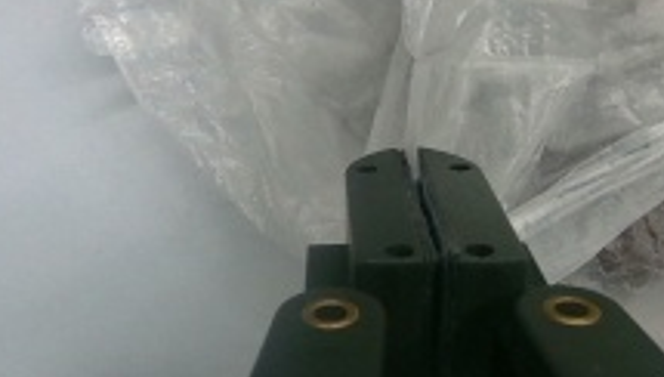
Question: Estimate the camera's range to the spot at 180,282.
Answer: Maybe 138 millimeters.

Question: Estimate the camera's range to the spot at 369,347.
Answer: Maybe 69 millimeters.

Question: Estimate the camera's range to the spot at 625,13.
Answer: Maybe 118 millimeters.

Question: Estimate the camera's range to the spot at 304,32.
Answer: Maybe 145 millimeters.

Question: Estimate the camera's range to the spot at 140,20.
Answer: Maybe 148 millimeters.

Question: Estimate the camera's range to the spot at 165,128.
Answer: Maybe 157 millimeters.

